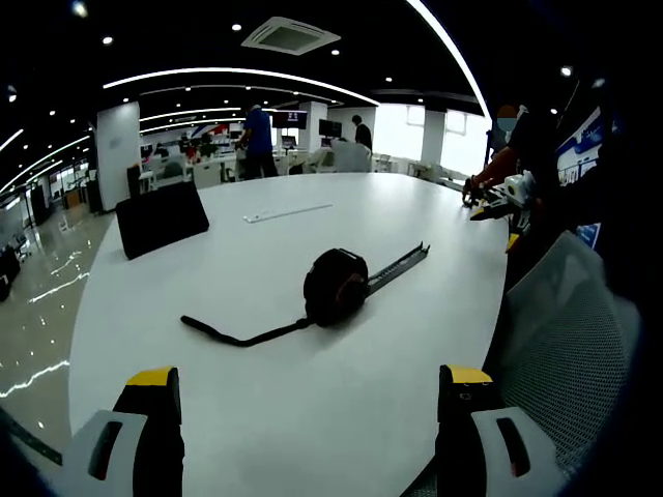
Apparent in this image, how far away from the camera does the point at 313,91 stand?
4.549 m

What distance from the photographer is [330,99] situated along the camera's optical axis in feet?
16.825

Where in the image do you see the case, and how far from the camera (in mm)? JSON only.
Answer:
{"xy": [336, 285], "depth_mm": 241}

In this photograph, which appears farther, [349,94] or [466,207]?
[349,94]

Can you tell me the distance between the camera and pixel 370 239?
51.8cm

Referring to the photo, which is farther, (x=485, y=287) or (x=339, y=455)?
(x=485, y=287)

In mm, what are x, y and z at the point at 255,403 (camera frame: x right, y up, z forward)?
(-62, -135, 180)

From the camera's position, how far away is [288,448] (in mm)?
144

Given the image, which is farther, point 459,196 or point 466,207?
point 459,196

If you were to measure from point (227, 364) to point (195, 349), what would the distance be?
1.92 inches

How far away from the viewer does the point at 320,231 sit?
536mm

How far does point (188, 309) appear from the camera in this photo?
0.277 m

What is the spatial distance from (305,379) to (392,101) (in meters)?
6.756

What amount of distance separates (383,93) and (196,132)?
5.344 metres

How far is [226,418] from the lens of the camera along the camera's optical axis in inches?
6.28

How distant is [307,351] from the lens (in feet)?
0.794

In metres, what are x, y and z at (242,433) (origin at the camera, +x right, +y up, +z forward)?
(-0.070, -0.153, 0.150)

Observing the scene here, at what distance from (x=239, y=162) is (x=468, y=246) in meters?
3.152
